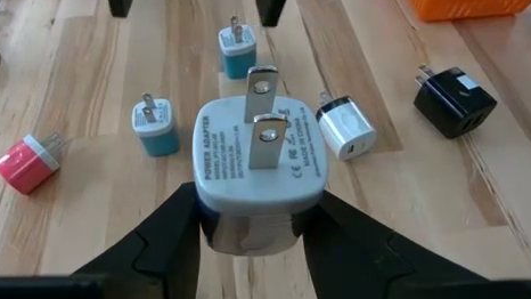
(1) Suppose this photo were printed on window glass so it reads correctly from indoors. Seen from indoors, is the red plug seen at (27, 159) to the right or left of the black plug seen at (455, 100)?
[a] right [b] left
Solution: b
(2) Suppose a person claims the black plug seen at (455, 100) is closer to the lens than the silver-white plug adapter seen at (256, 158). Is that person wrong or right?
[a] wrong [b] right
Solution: a
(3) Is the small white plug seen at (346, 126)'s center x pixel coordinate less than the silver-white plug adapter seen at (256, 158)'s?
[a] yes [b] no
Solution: b
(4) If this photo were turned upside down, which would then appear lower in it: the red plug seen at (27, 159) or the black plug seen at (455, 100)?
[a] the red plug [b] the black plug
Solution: b
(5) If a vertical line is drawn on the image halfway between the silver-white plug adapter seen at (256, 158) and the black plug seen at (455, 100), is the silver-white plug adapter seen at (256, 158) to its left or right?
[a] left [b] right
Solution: a
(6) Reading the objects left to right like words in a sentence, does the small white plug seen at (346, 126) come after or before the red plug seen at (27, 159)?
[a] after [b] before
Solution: a
